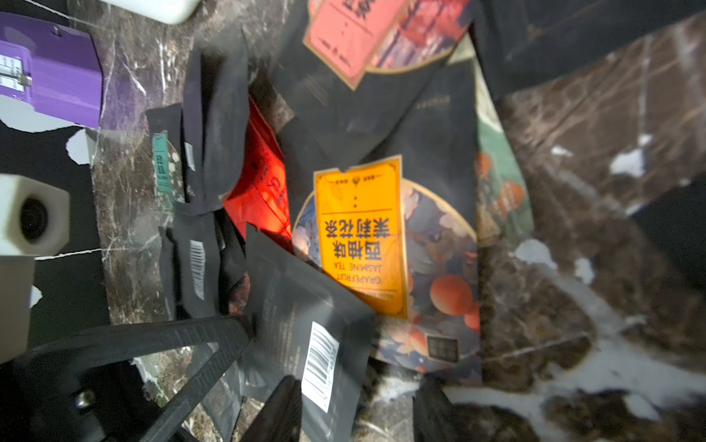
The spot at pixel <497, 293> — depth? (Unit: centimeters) 7.9
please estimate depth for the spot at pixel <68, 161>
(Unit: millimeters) 501
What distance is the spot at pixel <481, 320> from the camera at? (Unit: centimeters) 8.2
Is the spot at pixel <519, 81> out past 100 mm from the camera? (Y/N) N.
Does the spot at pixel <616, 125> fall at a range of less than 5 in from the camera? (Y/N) Y.
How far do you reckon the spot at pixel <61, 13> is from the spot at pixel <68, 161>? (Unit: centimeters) 27.2
